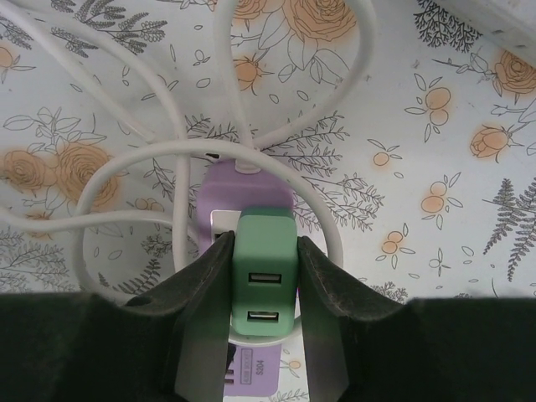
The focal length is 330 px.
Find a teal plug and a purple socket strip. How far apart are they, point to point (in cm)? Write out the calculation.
Teal plug: pixel (265, 255), depth ≈ 12.5 cm
Purple socket strip: pixel (228, 190), depth ≈ 16.1 cm
Gap in the image plane ≈ 3.2 cm
Depth gap = 16.1 - 12.5 = 3.6 cm
Total distance = √(gap in the image plane² + depth gap²) = √(3.2² + 3.6²) = 4.8 cm
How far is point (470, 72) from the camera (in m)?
0.168
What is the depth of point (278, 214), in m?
0.147
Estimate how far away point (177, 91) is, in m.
0.184
